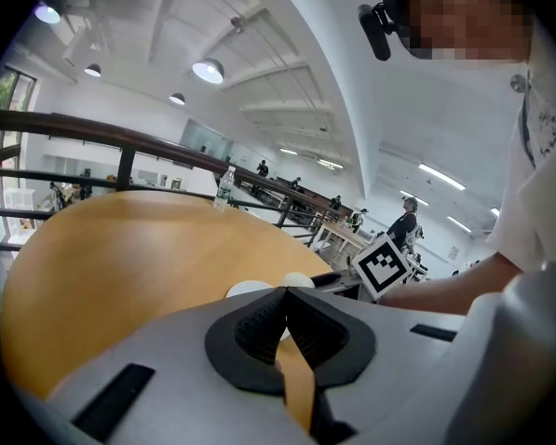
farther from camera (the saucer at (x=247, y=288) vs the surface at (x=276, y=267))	surface at (x=276, y=267)
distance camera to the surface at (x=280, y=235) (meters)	0.7
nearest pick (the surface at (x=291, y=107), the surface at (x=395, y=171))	surface at (x=291, y=107)
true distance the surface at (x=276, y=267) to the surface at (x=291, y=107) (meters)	4.4
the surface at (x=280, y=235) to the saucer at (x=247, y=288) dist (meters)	0.4
